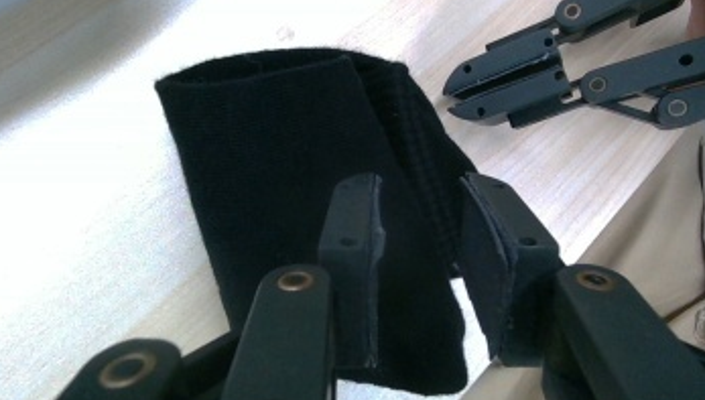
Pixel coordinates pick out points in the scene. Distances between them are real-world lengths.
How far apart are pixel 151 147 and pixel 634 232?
301 mm

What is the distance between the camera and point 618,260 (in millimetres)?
295

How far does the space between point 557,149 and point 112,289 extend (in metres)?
0.182

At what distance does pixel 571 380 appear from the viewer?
0.213 feet

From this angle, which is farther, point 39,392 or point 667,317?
point 667,317

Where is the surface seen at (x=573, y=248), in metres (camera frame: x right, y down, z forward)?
(0.100, 0.022, 0.195)

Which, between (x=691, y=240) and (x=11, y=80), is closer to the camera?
(x=11, y=80)

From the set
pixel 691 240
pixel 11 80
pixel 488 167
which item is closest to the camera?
pixel 11 80

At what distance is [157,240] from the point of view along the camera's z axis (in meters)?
0.147

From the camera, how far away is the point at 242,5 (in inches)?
6.01

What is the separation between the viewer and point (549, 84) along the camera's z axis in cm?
13.7

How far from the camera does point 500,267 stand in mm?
76

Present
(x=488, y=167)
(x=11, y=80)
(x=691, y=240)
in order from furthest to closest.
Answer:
(x=691, y=240) > (x=488, y=167) > (x=11, y=80)

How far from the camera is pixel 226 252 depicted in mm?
123

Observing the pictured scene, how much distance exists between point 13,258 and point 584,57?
0.231m

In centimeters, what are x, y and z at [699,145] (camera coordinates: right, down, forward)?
(25.8, -4.1, 31.0)

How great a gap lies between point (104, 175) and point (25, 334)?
0.052 metres

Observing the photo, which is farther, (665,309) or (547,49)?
(665,309)

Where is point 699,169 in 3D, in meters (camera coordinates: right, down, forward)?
(0.254, -0.022, 0.306)

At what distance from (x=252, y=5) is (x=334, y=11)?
29mm

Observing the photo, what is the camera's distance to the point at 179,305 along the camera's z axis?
0.150m

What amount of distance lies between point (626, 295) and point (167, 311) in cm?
13.4

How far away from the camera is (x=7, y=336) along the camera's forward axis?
136 millimetres
